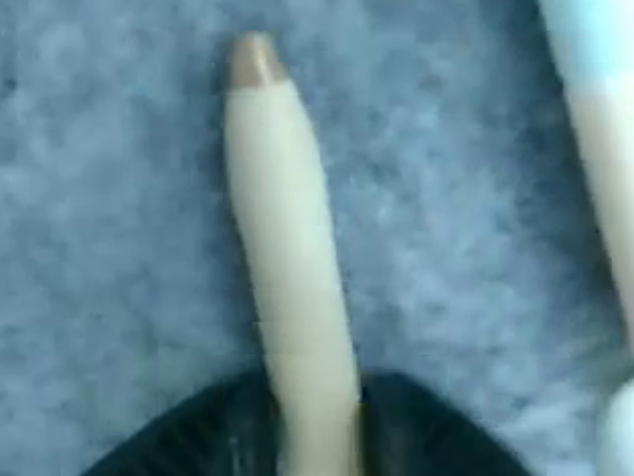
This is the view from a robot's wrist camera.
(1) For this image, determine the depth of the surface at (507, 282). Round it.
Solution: 0.12 m.
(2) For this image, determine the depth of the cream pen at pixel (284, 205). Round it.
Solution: 0.11 m.
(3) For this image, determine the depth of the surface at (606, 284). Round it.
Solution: 0.12 m.
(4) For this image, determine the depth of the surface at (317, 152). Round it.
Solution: 0.11 m.
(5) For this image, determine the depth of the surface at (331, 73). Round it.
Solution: 0.11 m.
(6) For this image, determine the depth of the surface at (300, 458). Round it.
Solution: 0.12 m.
